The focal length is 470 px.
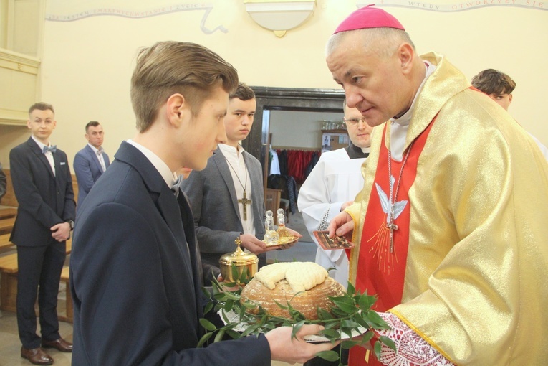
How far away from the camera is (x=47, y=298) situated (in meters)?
4.14

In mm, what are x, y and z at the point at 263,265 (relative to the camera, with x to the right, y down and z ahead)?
(-71, 544, 3090)

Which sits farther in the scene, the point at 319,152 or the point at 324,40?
the point at 319,152

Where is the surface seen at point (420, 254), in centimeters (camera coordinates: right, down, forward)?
(51, 25, 162)

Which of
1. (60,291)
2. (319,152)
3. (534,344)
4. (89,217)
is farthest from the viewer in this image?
(319,152)

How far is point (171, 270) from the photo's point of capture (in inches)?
46.1

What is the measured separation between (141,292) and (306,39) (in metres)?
5.61

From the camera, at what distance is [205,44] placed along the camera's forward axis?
6.48 metres

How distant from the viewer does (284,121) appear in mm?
10898

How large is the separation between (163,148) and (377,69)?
0.79 meters

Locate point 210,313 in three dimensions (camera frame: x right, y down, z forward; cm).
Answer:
(-21, 43, 154)

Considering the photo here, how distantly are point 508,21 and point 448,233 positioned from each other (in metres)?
5.08

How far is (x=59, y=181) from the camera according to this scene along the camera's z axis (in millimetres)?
4332

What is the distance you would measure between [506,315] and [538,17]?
546 cm

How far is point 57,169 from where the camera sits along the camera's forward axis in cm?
433

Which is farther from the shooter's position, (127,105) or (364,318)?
(127,105)

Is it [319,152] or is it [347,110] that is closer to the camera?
[347,110]

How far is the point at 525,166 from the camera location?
139 centimetres

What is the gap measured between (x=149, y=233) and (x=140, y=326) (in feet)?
0.68

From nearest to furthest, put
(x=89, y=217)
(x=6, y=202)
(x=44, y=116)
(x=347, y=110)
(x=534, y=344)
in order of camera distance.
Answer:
(x=89, y=217) < (x=534, y=344) < (x=347, y=110) < (x=44, y=116) < (x=6, y=202)

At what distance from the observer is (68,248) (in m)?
5.52

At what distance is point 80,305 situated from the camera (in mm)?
1143

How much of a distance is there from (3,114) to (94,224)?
22.9ft
